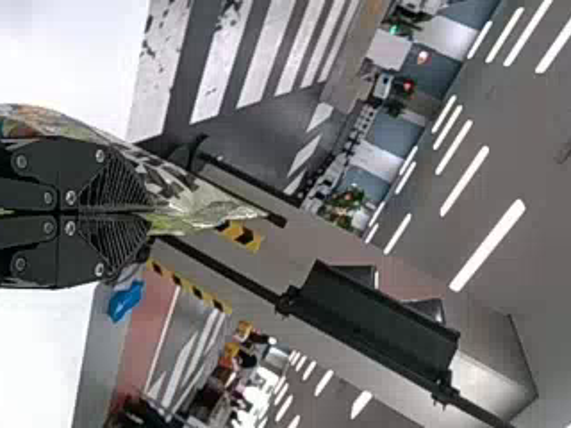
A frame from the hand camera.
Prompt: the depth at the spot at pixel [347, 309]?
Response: 1.775 metres

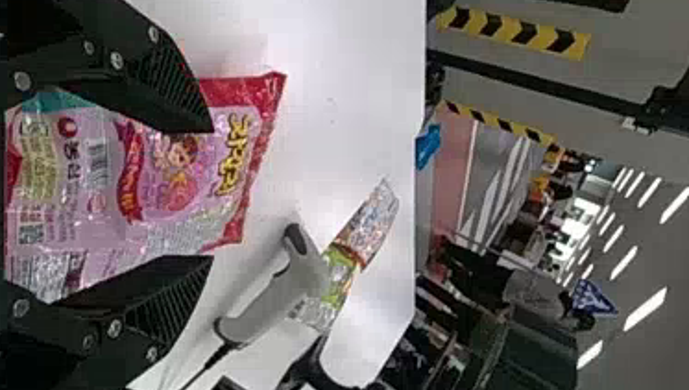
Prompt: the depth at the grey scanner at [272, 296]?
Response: 0.483 metres

